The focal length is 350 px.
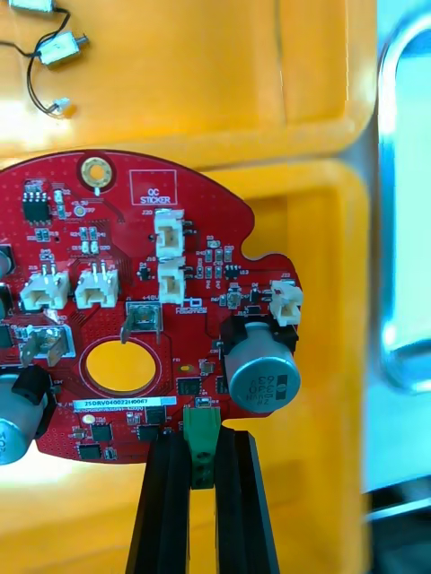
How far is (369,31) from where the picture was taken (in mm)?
161

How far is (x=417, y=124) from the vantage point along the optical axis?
0.24 m

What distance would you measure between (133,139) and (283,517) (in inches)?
12.67

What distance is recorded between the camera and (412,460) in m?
0.33

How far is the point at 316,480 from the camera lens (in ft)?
0.90

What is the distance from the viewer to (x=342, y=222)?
0.18 meters

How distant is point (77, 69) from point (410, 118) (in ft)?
0.72

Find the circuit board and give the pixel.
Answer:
[144, 306]

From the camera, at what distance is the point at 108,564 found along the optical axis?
0.28 meters

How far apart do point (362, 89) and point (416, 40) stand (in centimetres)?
9.8

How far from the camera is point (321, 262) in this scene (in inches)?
8.11

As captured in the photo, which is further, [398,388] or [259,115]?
[398,388]

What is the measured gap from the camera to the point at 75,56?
0.20 metres

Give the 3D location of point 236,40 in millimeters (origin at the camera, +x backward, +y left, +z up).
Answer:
(-212, -18, 144)

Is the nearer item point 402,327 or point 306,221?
point 306,221

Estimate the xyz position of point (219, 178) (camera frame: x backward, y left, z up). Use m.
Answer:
(-0.166, -0.006, 0.047)

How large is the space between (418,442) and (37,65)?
0.42 m
